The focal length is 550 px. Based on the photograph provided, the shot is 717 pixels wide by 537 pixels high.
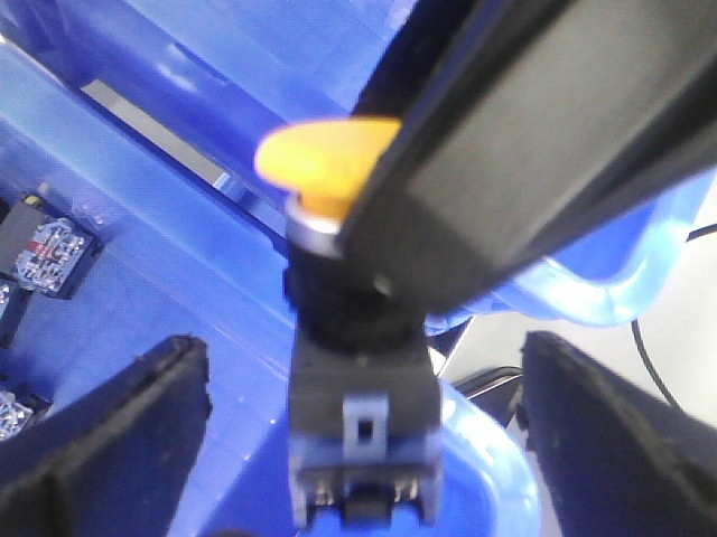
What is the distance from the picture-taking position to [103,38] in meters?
0.177

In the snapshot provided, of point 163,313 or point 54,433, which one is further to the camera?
point 163,313

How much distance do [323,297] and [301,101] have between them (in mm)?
75

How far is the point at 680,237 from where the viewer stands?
18.6 cm

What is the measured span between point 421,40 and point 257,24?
10.49 inches

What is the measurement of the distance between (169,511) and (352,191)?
74mm

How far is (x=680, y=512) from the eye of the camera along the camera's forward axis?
0.073 metres

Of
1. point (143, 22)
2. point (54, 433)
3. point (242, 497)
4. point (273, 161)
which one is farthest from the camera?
point (242, 497)

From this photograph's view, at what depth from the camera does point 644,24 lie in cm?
7.9

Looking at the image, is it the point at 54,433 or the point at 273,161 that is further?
the point at 273,161

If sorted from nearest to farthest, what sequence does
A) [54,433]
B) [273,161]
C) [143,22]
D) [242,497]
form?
[54,433] < [273,161] < [143,22] < [242,497]

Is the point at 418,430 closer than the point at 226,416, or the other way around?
the point at 418,430

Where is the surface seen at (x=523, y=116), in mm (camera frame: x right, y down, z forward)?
(25, -20, 85)

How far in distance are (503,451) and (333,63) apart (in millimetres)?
264

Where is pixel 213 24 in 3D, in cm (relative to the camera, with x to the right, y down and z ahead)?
(-4.3, -6.6, 16.4)

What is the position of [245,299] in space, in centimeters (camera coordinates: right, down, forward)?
(-3.1, 1.5, 15.1)

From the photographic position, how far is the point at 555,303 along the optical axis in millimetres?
171

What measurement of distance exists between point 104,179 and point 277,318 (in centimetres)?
5.8

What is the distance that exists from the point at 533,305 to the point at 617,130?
0.106 m

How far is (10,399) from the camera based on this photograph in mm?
246

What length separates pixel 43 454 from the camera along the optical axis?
0.076 meters

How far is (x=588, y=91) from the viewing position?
0.269 feet

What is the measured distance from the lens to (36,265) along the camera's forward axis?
251 mm
